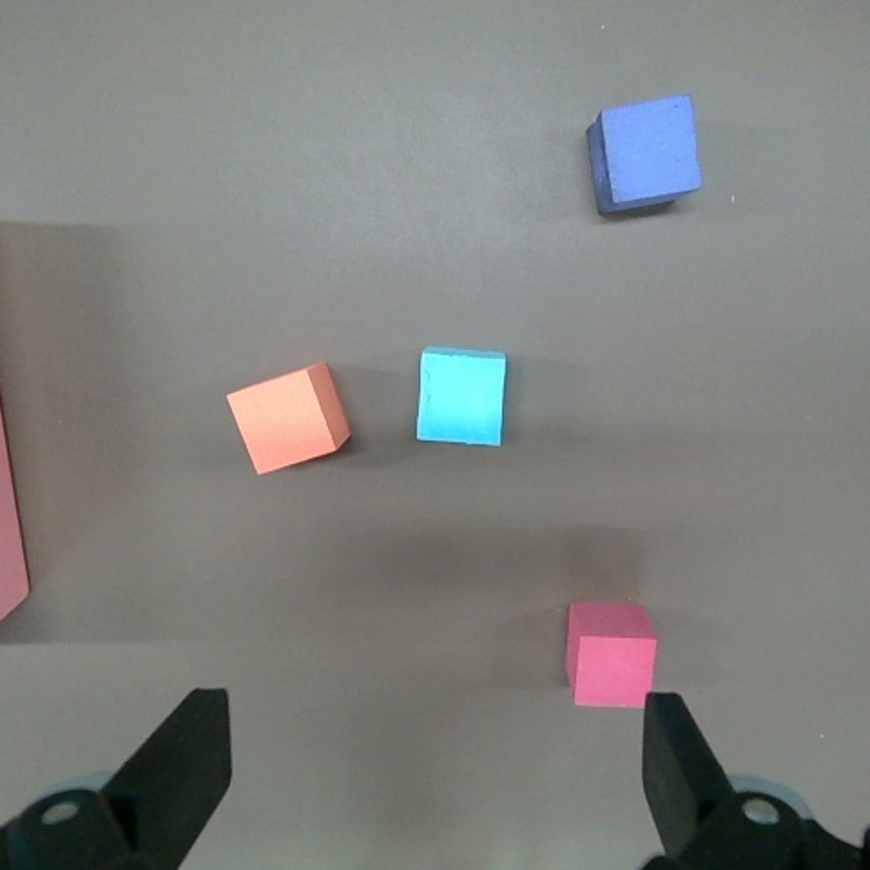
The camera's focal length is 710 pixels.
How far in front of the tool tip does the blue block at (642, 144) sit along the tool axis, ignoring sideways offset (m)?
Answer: Estimated 0.307 m.
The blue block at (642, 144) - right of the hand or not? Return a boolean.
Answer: true
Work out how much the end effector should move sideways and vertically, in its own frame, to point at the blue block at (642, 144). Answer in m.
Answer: It's 0.112 m to the right and 0.229 m up.
